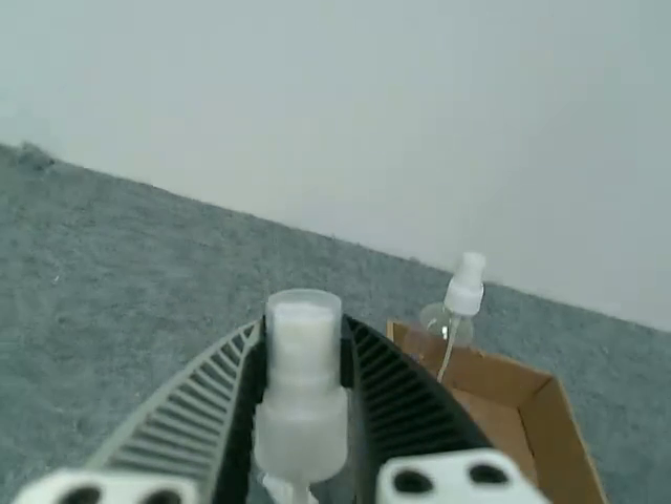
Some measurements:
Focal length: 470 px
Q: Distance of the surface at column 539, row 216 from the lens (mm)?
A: 598 mm
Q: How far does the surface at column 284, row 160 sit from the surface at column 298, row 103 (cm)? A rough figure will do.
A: 7 cm
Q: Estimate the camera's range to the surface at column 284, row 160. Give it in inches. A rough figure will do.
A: 23 in
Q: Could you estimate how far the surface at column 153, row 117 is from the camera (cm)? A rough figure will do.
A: 56 cm
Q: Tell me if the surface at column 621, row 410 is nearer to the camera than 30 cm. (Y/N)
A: N
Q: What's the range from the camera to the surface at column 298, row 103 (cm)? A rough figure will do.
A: 54 cm
